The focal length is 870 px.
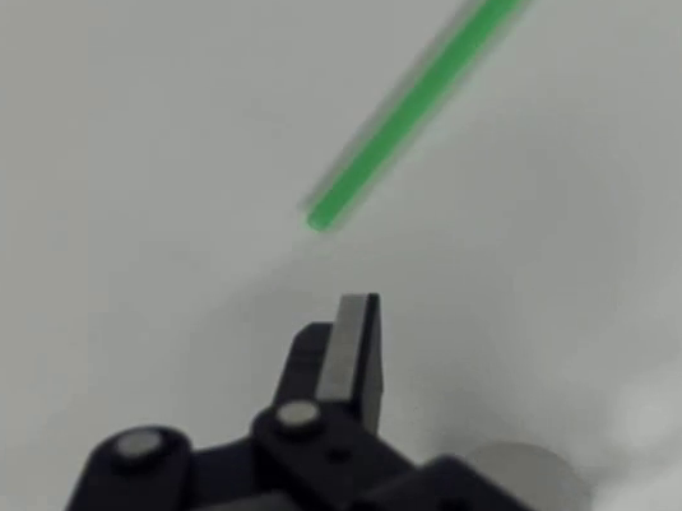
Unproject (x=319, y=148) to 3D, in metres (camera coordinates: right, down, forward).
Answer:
(-0.007, -0.038, 0.309)

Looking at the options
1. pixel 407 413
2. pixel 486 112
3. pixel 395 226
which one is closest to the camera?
pixel 486 112

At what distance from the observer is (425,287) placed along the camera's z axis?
32.1 cm

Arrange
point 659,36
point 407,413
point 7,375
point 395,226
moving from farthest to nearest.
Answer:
1. point 7,375
2. point 407,413
3. point 395,226
4. point 659,36

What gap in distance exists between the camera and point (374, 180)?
1.014 feet

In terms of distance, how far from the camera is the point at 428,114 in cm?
29.7

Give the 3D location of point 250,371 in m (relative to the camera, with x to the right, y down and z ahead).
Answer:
(-0.034, 0.045, 0.348)

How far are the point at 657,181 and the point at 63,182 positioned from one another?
21.4 cm

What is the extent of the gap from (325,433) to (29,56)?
0.821ft

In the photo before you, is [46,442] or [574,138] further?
[46,442]

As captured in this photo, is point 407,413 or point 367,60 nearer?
point 367,60

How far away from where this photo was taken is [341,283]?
1.071 ft

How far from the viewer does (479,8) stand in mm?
281

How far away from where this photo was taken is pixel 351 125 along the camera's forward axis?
0.997 feet

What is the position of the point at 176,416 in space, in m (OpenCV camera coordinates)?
(-0.064, 0.064, 0.362)

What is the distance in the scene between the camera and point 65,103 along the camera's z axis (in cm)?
32.3

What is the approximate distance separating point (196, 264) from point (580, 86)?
155 mm

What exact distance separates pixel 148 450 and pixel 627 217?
0.744 feet

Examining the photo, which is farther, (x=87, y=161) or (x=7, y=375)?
(x=7, y=375)

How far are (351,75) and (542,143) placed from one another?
0.228ft

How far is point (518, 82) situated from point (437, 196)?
1.95 inches

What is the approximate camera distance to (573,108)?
0.29 metres

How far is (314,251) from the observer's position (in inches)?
12.75
